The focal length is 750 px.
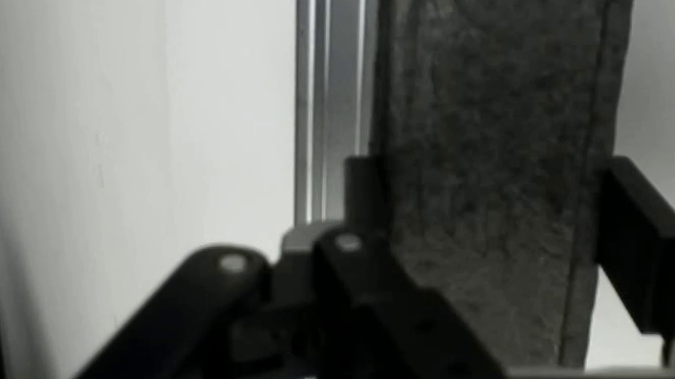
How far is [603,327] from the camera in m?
0.212

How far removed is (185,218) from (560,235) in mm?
334

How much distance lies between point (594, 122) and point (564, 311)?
42mm

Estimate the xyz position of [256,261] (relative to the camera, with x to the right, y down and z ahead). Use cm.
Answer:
(-1.3, 1.1, 12.0)

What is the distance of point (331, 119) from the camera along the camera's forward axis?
0.179 metres

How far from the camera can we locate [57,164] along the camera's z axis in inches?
28.71

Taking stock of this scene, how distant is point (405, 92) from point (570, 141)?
35 mm

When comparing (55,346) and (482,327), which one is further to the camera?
(55,346)

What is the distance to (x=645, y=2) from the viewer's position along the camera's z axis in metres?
0.181

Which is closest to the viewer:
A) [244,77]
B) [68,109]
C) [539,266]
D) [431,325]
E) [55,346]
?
[431,325]

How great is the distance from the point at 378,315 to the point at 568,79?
0.073m

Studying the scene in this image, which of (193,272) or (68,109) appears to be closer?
(193,272)

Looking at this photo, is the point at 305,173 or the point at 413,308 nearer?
the point at 413,308

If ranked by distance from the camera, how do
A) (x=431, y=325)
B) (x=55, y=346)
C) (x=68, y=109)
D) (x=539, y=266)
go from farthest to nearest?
(x=55, y=346) → (x=68, y=109) → (x=539, y=266) → (x=431, y=325)

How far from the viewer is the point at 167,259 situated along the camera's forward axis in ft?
1.653

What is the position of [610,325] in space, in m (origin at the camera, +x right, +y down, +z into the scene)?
(0.075, 0.037, 0.211)

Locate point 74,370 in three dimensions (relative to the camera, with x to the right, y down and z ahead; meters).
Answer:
(-0.279, 0.190, 0.819)

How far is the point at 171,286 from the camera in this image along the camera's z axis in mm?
113

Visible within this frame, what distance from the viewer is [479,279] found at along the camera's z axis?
161 millimetres

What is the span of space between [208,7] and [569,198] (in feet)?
0.898

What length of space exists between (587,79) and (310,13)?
0.064m

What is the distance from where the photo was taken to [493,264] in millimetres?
160

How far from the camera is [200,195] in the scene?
0.436 meters
